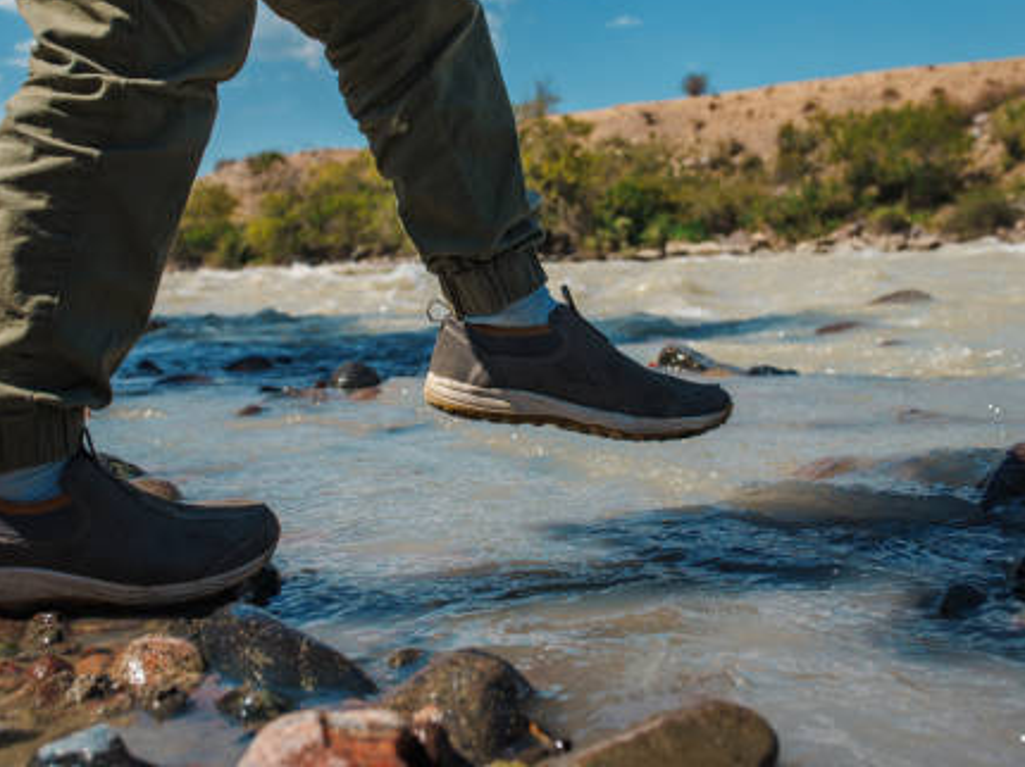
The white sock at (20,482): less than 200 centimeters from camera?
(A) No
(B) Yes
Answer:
B
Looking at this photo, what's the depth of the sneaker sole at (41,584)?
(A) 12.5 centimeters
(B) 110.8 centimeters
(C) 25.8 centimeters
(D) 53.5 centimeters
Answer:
B
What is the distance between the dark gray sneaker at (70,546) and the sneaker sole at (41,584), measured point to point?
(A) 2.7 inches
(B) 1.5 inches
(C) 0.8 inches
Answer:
B
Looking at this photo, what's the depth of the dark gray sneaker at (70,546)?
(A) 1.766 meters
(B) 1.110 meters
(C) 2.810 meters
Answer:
B
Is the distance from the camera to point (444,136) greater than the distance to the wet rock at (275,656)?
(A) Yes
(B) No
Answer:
A
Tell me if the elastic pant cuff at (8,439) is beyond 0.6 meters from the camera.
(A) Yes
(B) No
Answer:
A
